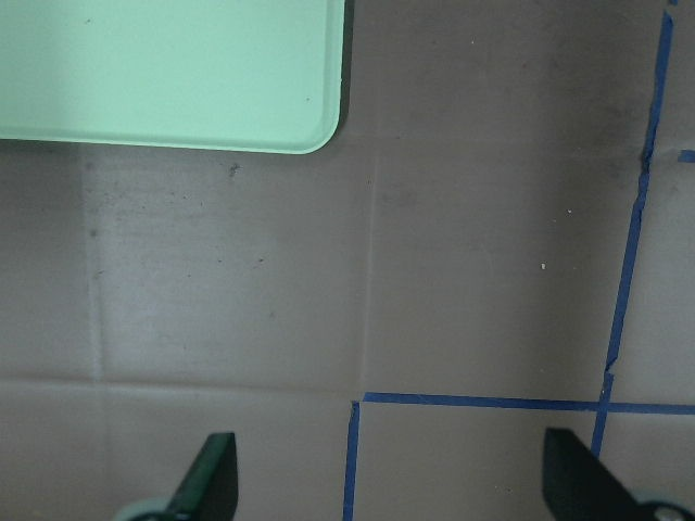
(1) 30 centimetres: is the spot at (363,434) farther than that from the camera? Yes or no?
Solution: yes
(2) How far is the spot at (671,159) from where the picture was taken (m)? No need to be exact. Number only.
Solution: 0.43
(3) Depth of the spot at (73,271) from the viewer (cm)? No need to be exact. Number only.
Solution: 45
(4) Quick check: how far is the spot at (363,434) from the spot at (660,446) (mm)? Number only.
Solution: 290
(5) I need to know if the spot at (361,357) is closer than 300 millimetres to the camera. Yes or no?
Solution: no
